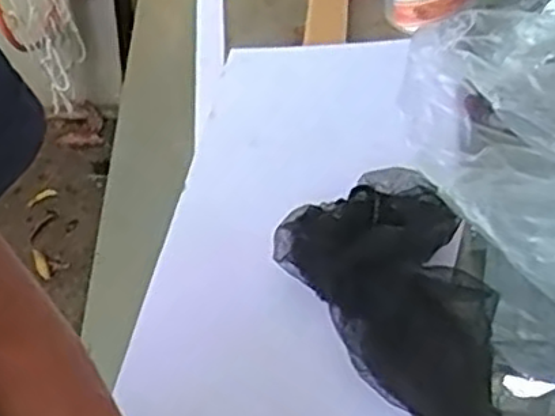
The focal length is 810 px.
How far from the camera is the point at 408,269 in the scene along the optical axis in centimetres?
54.4

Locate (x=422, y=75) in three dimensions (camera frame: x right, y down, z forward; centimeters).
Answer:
(11.3, -10.3, 63.7)

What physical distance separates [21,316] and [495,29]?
16.30 inches

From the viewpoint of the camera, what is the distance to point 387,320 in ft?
1.719

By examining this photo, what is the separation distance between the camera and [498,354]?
1.691 feet

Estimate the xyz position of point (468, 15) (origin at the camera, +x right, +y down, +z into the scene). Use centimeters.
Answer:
(14.3, -14.4, 61.6)

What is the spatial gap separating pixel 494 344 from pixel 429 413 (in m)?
0.071

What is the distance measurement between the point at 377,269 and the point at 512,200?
108 mm

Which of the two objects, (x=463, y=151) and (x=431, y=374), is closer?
(x=431, y=374)

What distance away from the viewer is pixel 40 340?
1.146 feet

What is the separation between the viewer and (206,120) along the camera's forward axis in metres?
0.741

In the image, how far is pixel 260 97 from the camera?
0.749 metres

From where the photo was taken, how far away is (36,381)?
342mm

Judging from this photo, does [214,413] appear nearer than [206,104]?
Yes

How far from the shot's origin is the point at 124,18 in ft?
6.262

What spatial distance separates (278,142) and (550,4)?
247 mm

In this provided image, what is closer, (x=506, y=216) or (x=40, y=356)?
(x=40, y=356)

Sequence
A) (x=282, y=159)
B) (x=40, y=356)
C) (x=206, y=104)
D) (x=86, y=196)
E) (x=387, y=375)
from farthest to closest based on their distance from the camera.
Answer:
(x=86, y=196), (x=206, y=104), (x=282, y=159), (x=387, y=375), (x=40, y=356)

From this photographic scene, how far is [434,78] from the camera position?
2.065 feet

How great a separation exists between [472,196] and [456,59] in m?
0.108

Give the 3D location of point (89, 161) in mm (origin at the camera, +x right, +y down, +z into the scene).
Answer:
(-435, -108, 1875)

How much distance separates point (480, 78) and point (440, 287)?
16.2 cm

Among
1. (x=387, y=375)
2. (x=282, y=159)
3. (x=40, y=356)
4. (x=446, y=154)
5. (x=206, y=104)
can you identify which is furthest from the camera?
(x=206, y=104)
